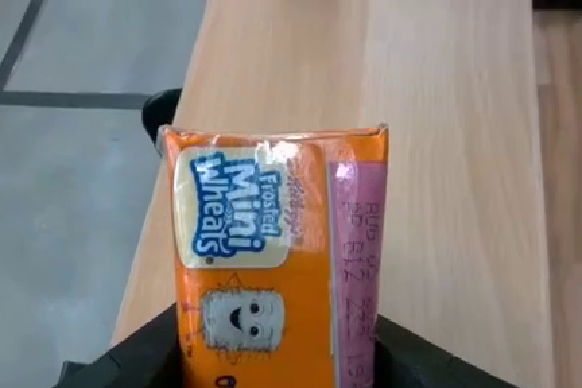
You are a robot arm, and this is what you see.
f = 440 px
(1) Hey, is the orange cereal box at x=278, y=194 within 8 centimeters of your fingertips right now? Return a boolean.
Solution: True
